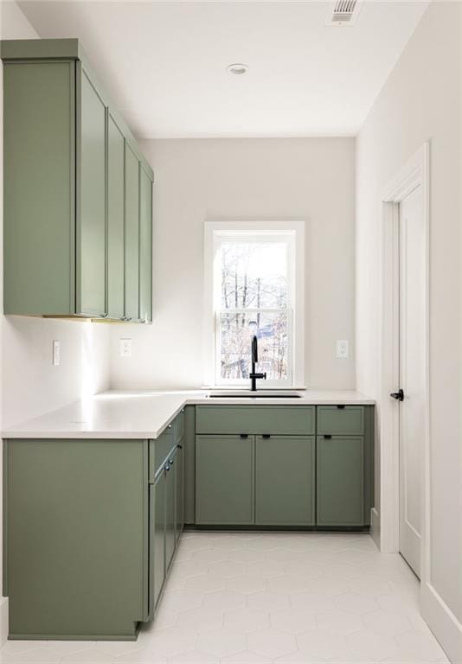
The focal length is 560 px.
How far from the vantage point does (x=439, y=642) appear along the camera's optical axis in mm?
2311

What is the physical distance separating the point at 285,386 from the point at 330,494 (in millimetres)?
884

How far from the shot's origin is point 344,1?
2416mm

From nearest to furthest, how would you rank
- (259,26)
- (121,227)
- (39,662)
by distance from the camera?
(39,662) < (259,26) < (121,227)

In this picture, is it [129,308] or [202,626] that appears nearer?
[202,626]

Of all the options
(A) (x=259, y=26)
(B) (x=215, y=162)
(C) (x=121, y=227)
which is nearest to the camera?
(A) (x=259, y=26)

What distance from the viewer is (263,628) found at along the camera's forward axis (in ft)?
8.06

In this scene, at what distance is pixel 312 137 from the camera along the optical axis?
162 inches

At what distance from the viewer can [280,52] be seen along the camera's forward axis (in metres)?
2.86

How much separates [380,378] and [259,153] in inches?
75.6

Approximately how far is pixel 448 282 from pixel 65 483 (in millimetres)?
1802

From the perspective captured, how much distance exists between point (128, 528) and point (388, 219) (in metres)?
2.27

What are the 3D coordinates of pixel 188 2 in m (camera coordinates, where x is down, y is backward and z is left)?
(-1.45, -2.44, 0.19)

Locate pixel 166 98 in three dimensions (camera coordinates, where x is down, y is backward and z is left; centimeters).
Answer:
(-145, -346, 40)

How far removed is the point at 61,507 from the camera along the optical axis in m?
2.37

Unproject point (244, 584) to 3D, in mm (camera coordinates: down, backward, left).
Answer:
(1314, -2883, -70)

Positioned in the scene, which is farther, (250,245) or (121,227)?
(250,245)

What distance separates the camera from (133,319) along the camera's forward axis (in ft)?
11.6

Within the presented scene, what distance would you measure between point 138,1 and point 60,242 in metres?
1.13

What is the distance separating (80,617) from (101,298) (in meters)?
1.43

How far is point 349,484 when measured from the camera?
3.61 meters

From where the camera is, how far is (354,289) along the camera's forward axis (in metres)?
4.13

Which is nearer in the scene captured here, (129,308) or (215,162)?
(129,308)
